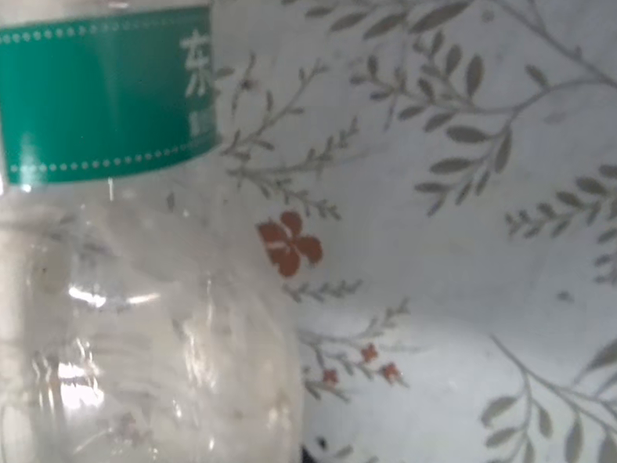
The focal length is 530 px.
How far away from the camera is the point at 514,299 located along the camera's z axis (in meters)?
0.142

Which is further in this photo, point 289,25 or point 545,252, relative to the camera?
point 545,252

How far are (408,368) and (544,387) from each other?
0.031 metres

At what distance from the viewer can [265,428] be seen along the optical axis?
0.269 feet

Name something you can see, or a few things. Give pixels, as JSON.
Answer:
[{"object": "teal label", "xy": [103, 95]}]

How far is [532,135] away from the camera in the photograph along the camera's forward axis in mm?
130

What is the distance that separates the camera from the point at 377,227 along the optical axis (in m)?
0.128

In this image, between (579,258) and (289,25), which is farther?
(579,258)

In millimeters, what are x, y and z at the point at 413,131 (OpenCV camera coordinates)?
(20, -20, 123)

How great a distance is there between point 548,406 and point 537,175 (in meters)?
0.053

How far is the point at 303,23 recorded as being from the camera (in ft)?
0.357

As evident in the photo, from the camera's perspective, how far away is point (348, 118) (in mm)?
118

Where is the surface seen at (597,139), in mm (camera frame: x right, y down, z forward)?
(55, -19, 134)

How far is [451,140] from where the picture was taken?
126 mm

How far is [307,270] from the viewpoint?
0.127m

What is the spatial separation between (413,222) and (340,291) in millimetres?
21

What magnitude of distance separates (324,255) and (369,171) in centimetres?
2.0
